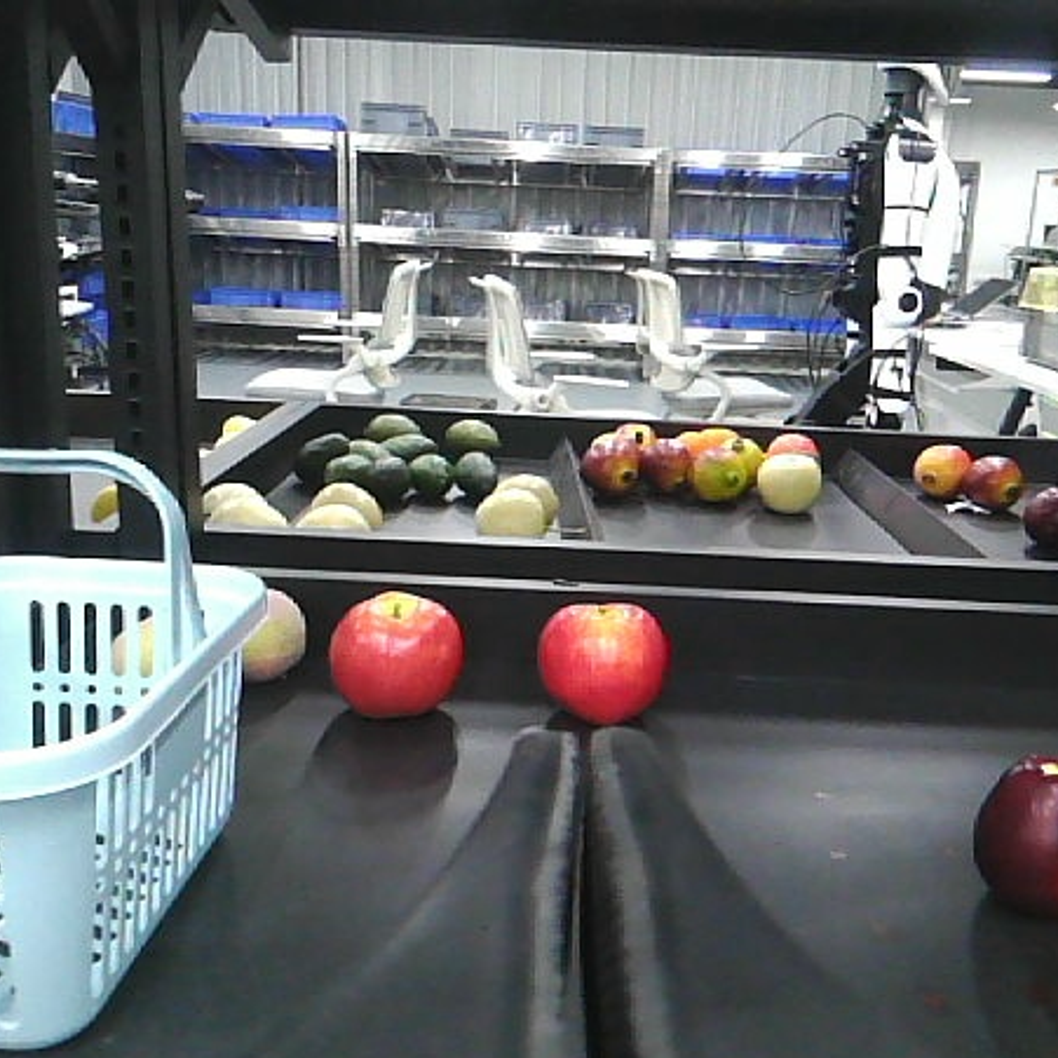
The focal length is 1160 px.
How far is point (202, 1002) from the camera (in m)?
0.54
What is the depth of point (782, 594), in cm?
97.7
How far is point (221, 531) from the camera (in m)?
1.06
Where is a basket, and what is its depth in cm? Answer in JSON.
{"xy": [36, 768], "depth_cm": 45.1}
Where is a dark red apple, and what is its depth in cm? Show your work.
Location: (1047, 826)
Edge pixels: (1046, 758), (1046, 916)
Span in the image = 916 − 758 = 158 px
Actual span ≈ 8.3 cm
Depth = focal length × actual span ÷ span in the image = 1160 × 8.3 ÷ 158 = 60.9 cm
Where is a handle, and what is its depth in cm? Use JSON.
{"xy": [181, 611], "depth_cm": 55.1}
